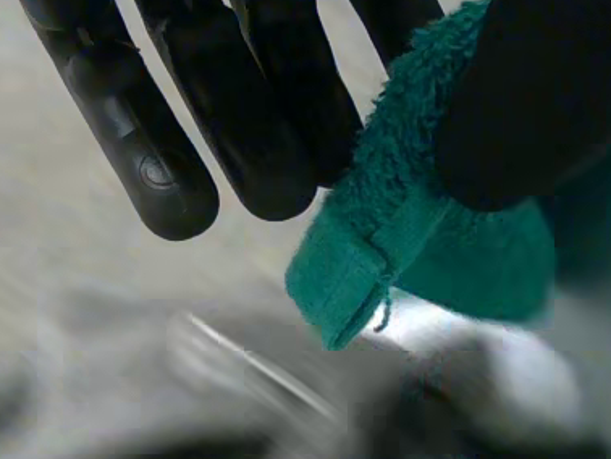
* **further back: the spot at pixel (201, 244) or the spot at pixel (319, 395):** the spot at pixel (201, 244)
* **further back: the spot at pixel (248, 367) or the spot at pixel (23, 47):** the spot at pixel (23, 47)
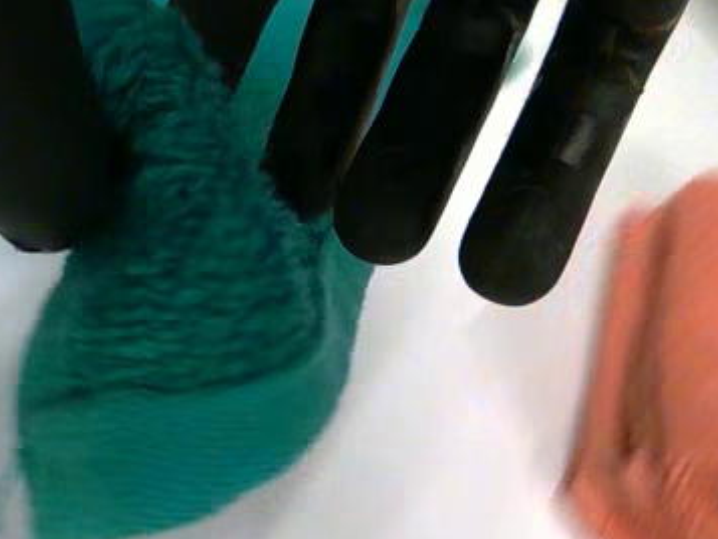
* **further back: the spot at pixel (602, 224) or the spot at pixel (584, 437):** the spot at pixel (602, 224)
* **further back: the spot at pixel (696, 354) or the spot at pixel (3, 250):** the spot at pixel (696, 354)
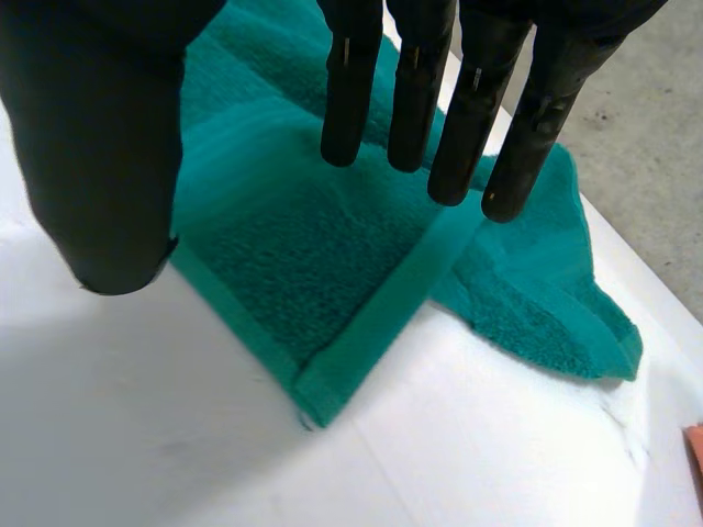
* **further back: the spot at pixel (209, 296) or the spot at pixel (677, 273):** the spot at pixel (677, 273)
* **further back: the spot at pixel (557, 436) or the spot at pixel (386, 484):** the spot at pixel (557, 436)
